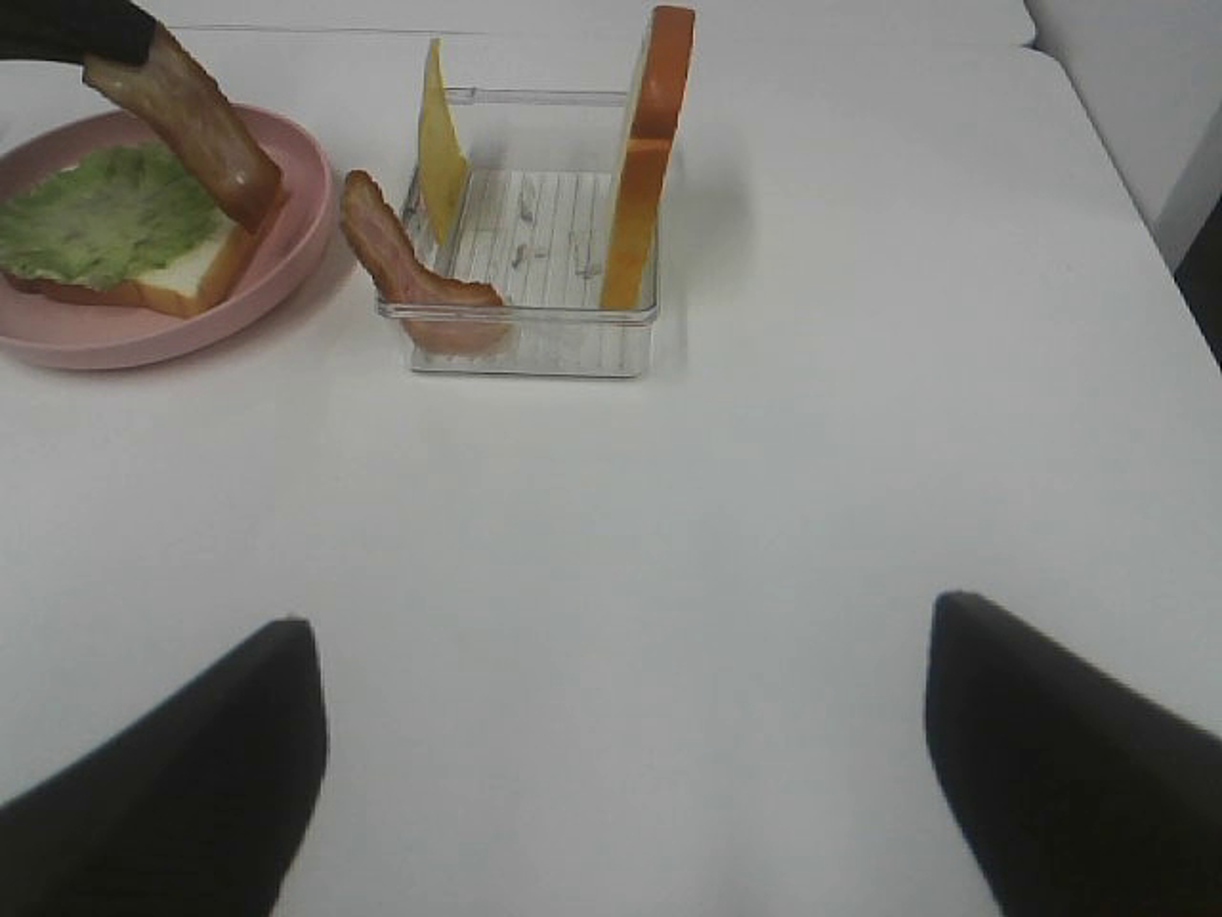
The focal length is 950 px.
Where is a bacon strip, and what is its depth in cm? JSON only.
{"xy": [172, 94], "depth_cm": 44.5}
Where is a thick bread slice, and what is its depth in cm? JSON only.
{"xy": [659, 81], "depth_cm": 42.5}
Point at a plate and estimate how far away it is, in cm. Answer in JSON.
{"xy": [44, 333], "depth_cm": 48.9}
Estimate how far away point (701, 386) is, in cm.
47.2
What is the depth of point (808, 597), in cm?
39.5
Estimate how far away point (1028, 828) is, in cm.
9.7
